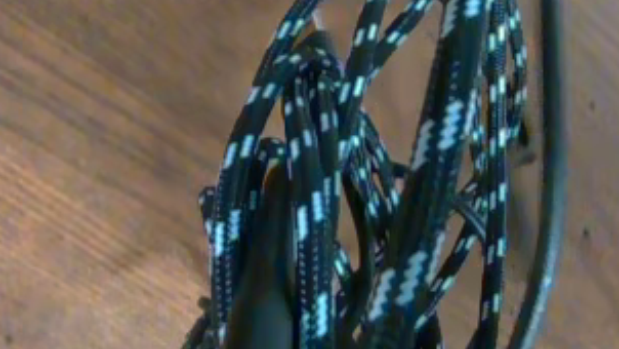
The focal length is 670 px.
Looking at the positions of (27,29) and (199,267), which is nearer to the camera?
(27,29)

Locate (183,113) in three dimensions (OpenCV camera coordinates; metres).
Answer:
(-0.042, -0.020, 0.218)

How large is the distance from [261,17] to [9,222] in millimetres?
107

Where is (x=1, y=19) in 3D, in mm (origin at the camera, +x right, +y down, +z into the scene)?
(-93, -46, 193)

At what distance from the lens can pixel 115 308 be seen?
20.6 cm

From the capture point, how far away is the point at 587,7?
12.16 inches

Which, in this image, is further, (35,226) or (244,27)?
(244,27)

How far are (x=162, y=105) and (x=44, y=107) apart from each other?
37 millimetres

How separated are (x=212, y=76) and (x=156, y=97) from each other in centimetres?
2.1

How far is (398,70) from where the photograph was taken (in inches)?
10.15

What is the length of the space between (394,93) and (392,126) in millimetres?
13

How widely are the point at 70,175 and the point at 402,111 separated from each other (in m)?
0.125

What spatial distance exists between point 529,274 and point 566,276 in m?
0.021

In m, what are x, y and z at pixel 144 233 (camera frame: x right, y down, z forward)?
(-0.052, 0.018, 0.211)

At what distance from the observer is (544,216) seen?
0.943 feet

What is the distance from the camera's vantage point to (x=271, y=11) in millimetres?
234

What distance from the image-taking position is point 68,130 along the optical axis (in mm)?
201

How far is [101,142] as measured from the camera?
8.10 inches

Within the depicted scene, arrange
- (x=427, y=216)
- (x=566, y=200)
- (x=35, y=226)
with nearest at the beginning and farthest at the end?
(x=427, y=216) → (x=35, y=226) → (x=566, y=200)

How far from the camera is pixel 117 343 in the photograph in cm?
20.6

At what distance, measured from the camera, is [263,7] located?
23.3 cm

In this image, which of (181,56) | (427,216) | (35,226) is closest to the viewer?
(427,216)

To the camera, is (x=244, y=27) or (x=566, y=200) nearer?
(x=244, y=27)
